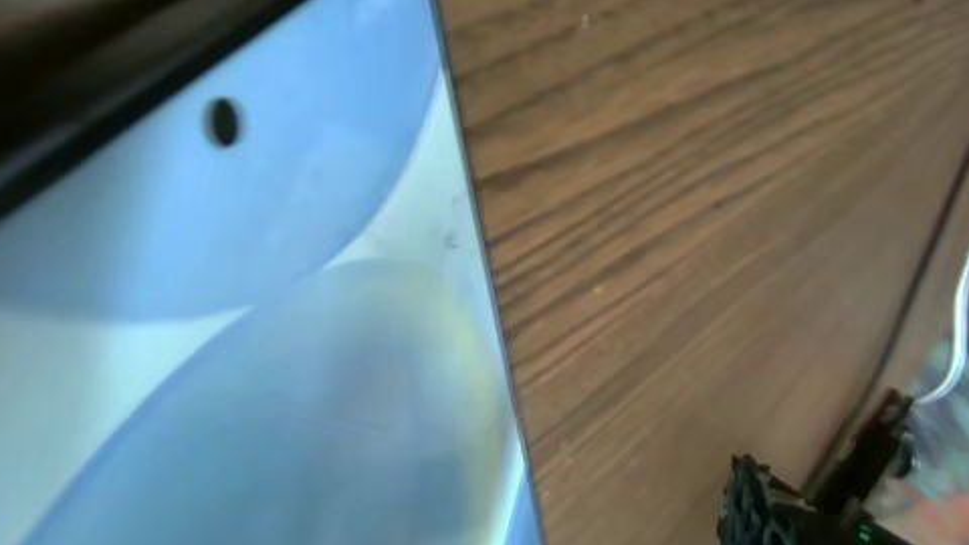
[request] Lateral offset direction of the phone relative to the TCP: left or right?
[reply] left
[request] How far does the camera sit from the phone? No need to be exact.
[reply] 68 mm
